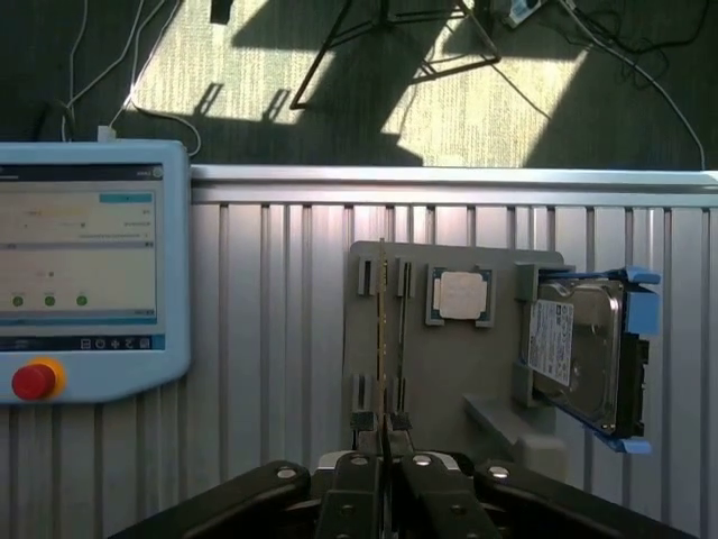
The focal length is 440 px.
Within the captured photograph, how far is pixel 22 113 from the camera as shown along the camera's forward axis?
4.071 feet

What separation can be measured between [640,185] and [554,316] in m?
0.193

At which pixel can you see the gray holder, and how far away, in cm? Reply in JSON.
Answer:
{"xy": [449, 382], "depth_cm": 42.2}

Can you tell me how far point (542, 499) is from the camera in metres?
0.088

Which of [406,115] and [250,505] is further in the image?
[406,115]

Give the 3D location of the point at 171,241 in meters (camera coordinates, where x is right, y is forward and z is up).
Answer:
(-0.163, 0.385, 0.029)

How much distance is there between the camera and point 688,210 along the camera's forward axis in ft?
1.442

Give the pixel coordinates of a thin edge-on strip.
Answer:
(381,338)

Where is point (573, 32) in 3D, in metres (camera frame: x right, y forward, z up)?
(0.641, 1.295, 0.721)

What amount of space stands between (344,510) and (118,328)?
36.9 centimetres

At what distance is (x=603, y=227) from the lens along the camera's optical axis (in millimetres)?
435

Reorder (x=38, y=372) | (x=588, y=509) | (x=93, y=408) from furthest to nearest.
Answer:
(x=93, y=408), (x=38, y=372), (x=588, y=509)

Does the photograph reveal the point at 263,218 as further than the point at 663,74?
No

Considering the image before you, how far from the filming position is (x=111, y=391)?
0.381 meters

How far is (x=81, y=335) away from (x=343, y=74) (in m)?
1.103

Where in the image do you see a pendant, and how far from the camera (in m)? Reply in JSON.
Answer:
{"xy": [84, 271], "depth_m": 0.386}

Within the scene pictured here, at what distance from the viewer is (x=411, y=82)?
1.275 m

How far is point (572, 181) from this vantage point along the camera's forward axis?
1.422 feet

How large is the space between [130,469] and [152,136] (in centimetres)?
108.1

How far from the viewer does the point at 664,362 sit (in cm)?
43.6
